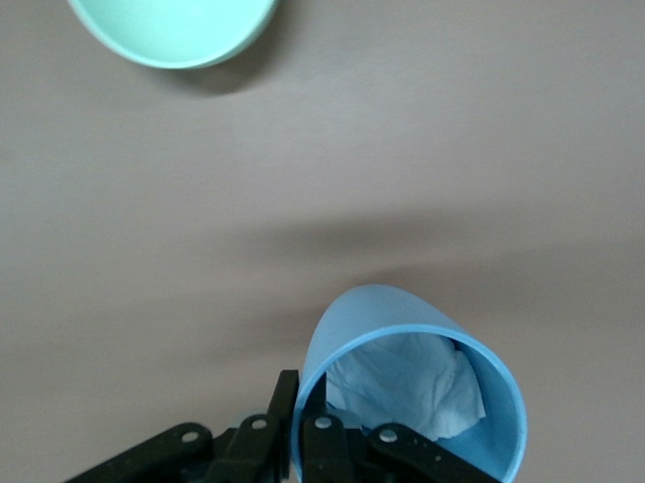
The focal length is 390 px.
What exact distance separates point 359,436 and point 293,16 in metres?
0.274

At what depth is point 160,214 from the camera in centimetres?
30.9

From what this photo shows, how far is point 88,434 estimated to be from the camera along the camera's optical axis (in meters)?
0.354

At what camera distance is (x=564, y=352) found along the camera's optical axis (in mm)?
324

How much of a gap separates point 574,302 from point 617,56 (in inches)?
7.28

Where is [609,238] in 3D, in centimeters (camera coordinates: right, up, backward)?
(22.2, 0.5, -30.3)

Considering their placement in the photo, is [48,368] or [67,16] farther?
[48,368]

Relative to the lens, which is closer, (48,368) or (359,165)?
(359,165)

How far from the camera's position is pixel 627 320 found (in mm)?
317

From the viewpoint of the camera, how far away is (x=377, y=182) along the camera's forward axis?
299 mm

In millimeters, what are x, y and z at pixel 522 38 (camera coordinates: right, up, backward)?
(140, 147, -275)

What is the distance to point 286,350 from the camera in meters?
0.331

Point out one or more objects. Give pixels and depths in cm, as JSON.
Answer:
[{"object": "cup", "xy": [378, 314], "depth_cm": 17.3}, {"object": "green bowl", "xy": [171, 30], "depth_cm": 26.9}]

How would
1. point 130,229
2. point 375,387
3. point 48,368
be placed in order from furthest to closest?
1. point 48,368
2. point 130,229
3. point 375,387

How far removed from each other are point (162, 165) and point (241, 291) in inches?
4.59

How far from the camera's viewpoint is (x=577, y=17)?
0.890 feet

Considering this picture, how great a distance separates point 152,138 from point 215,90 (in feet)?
0.200

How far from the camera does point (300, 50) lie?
281 millimetres
